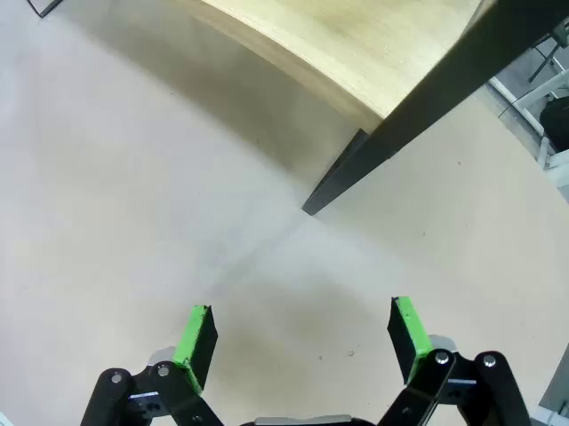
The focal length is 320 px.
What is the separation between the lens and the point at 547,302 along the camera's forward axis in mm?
283

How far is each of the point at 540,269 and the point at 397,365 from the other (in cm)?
21.4

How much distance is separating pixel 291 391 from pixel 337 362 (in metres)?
0.05

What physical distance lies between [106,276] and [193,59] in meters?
0.21

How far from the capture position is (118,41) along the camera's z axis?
0.866 ft

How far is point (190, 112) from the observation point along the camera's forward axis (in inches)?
10.33

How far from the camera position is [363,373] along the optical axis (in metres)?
0.25

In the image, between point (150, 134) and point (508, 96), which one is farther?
point (508, 96)

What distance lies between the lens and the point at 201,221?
0.25 metres

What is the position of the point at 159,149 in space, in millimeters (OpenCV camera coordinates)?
(-107, -60, 255)

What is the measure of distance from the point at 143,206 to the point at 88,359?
147 millimetres

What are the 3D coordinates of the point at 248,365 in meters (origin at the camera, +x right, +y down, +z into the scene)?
(-0.030, 0.119, 0.241)

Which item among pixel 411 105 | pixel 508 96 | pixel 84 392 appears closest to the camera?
pixel 411 105

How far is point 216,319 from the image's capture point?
24.3 cm

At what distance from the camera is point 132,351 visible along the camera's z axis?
0.23 meters

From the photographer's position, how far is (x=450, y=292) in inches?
10.56

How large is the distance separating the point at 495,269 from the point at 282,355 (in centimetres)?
23.0

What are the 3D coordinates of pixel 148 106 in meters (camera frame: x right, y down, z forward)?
(-0.123, -0.103, 0.259)

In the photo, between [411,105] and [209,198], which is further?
[209,198]

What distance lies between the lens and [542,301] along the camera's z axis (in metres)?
0.28

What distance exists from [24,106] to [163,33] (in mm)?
171

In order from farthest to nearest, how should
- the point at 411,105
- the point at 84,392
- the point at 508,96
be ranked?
the point at 508,96, the point at 84,392, the point at 411,105

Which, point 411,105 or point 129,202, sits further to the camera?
point 129,202
